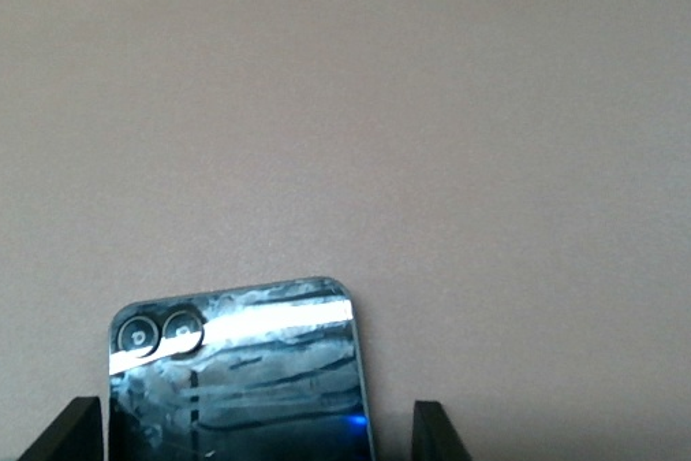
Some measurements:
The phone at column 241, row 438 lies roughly 2.1 cm from the fingertips.
